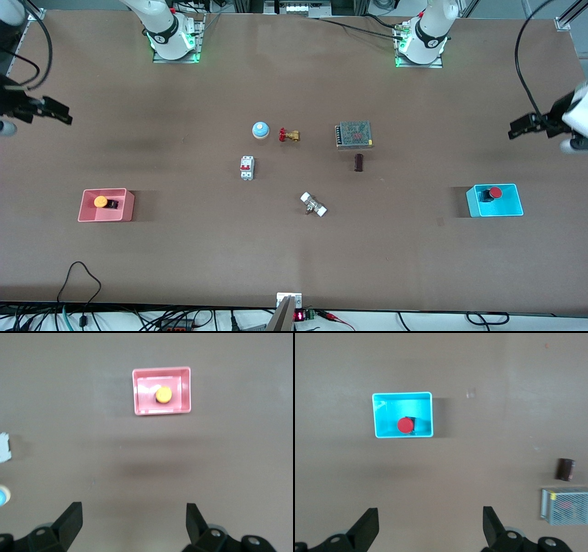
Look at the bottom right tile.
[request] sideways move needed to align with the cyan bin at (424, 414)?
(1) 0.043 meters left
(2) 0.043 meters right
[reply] 1
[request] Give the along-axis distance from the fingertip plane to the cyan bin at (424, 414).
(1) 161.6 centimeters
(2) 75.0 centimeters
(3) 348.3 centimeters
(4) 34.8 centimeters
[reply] 4
